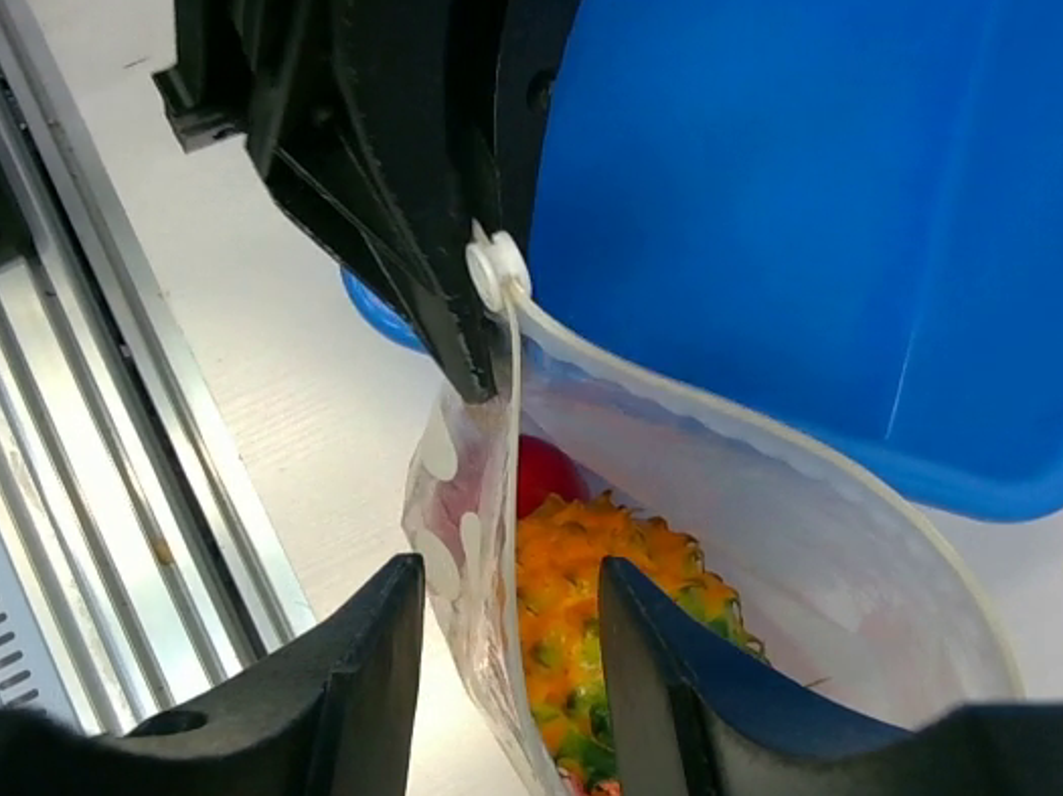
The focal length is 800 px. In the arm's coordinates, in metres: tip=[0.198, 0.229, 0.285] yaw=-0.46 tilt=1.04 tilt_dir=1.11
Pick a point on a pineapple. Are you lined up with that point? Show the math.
Pineapple: at (561, 539)
Spot straight below the gripper: (514, 586)
Gap right in the picture ≈ 0.018 m
Gap up in the picture ≈ 0.016 m
Picture right, in the arm's axes = (cos(yaw), sin(yaw)) = (cos(-0.46), sin(-0.46)) = (0.896, -0.444)
Picture up, in the arm's axes = (-sin(yaw), cos(yaw)) = (0.444, 0.896)
Move = gap right × picture right + gap up × picture up = 0.018 × (0.896, -0.444) + 0.016 × (0.444, 0.896) = (0.023, 0.006) m
New position = tip + move = (0.198, 0.229) + (0.023, 0.006) = (0.221, 0.235) m
Distance to move = √(0.023² + 0.006²) = 0.024 m
Lined up (within 0.02 m)? 0.024 ≥ 0.02, so no
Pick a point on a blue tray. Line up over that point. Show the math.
Blue tray: at (845, 201)
Spot straight below the gripper: (514, 586)
Gap right in the picture ≈ 0.185 m
Gap up in the picture ≈ 0.213 m
Picture right, in the arm's axes = (cos(yaw), sin(yaw)) = (cos(-0.46), sin(-0.46)) = (0.896, -0.444)
Picture up, in the arm's axes = (-sin(yaw), cos(yaw)) = (0.444, 0.896)
Move = gap right × picture right + gap up × picture up = 0.185 × (0.896, -0.444) + 0.213 × (0.444, 0.896) = (0.260, 0.109) m
New position = tip + move = (0.198, 0.229) + (0.260, 0.109) = (0.458, 0.338) m
Distance to move = √(0.260² + 0.109²) = 0.282 m
Already lined up (within 0.02 m)? 0.282 ≥ 0.02, so no
